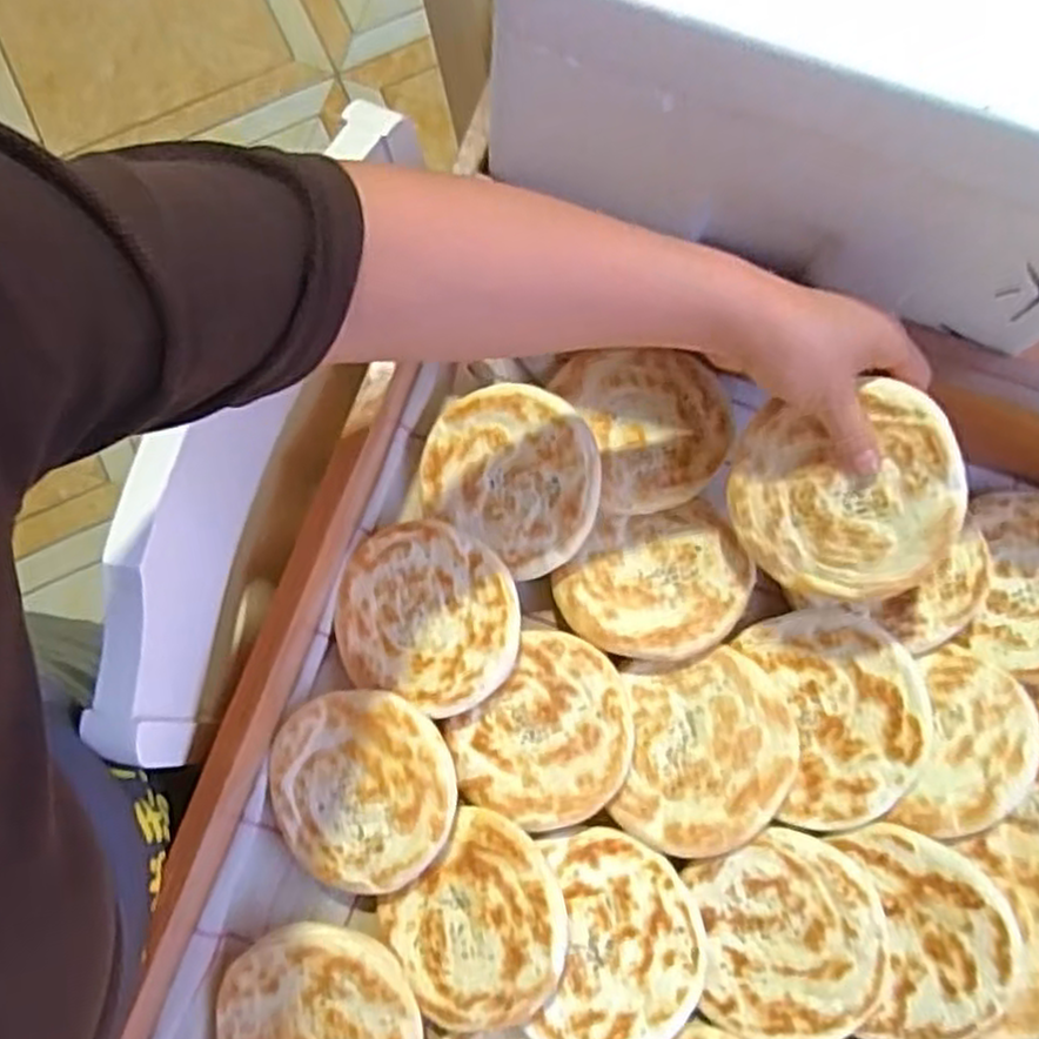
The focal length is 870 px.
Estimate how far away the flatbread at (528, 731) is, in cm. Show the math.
Endpoints: (538, 627), (538, 833)
Actual size ≈ 12.5 cm
Apparent size = 833 - 627 = 206 px
Distance = focal length × actual size / apparent size = 870 × 12.5 / 206 = 52.8 cm
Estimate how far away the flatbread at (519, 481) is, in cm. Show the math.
Endpoints: (520, 382), (520, 581)
Actual size ≈ 12.6 cm
Apparent size = 581 - 382 = 199 px
Distance = focal length × actual size / apparent size = 870 × 12.6 / 199 = 55.1 cm
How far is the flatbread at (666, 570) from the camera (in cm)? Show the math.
Endpoints: (550, 577), (758, 577)
Actual size ≈ 13.0 cm
Apparent size = 758 - 550 = 208 px
Distance = focal length × actual size / apparent size = 870 × 13.0 / 208 = 54.4 cm
